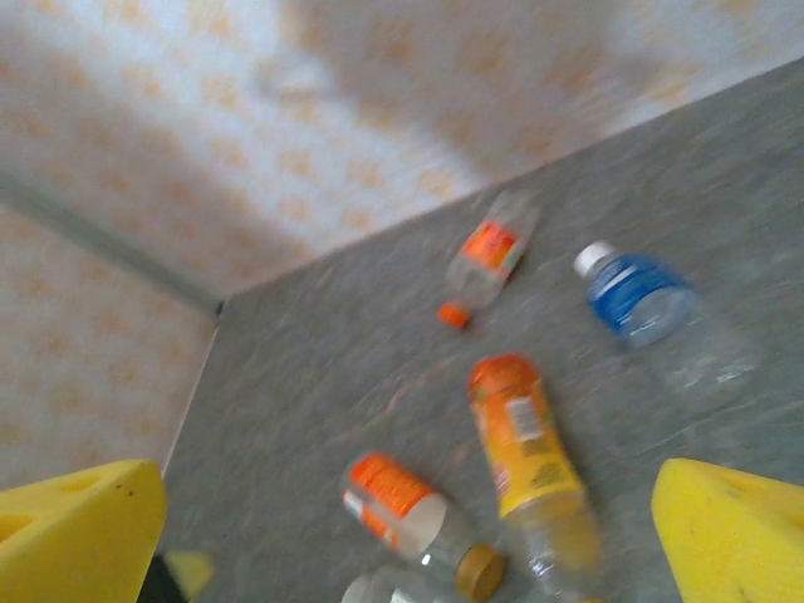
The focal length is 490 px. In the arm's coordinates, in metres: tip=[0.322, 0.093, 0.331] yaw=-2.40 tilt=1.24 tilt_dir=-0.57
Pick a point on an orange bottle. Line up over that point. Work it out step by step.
Orange bottle: at (521, 434)
Where the gripper would land: below the image
Error right in the image ~ -0.086 m
Error up in the image ~ 0.126 m
Image right, in the arm's axes = (cos(yaw), sin(yaw)) = (cos(-2.40), sin(-2.40)) = (-0.737, -0.675)
Image up, in the arm's axes = (-sin(yaw), cos(yaw)) = (0.675, -0.737)
Move = error right * image right + error up * image up = -0.086 * (-0.737, -0.675) + 0.126 * (0.675, -0.737) = (0.148, -0.035) m
New position = tip + move = (0.322, 0.093) + (0.148, -0.035) = (0.470, 0.058) m
Length of the move = sqrt(0.148**2 + (-0.035)**2) = 0.152 m
Lined up before the move (within 0.02 m)? 0.152 >= 0.02, so no
